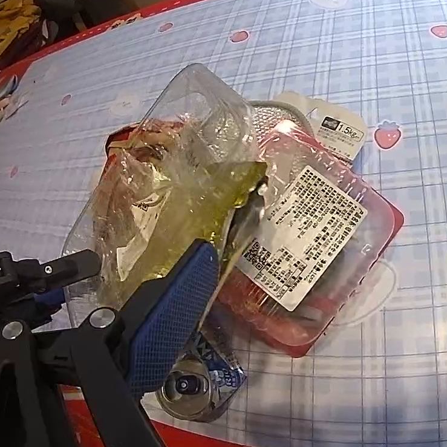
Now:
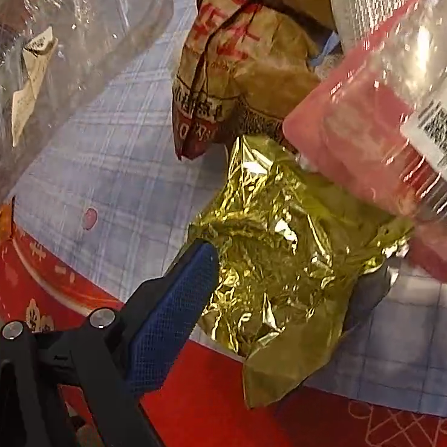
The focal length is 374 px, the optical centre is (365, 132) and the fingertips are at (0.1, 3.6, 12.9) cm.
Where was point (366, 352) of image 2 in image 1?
[246, 410]
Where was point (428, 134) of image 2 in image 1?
[247, 259]
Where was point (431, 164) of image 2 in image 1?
[250, 278]
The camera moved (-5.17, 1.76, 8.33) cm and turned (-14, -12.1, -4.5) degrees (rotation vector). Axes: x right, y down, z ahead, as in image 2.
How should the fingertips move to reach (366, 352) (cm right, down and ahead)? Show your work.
In image 1: (246, 410)
Lens distortion: too large to triangulate
Depth ~ 18.5 cm
Right of the camera ~ 0.1 cm
Down from the camera ~ 12.4 cm
From the fingertips = (right, down, depth) - fingertips = (0.1, 12.4, 18.5) - (0.1, 3.6, 12.9) = (0.0, 8.8, 5.6) cm
Between the fingers? no
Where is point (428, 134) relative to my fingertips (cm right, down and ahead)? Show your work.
In image 1: (247, 259)
Lens distortion: too large to triangulate
Depth ~ 14.5 cm
Right of the camera = (x - centre x) * depth / focal length = (428 - 365) * 14.5 / 374 = 2.4 cm
Down from the camera = (y - centre y) * depth / focal length = (134 - 132) * 14.5 / 374 = 0.1 cm
From the fingertips = (right, down, depth) - fingertips = (2.4, 0.1, 14.5) - (0.1, 3.6, 12.9) = (2.3, -3.5, 1.6) cm
Between the fingers? no
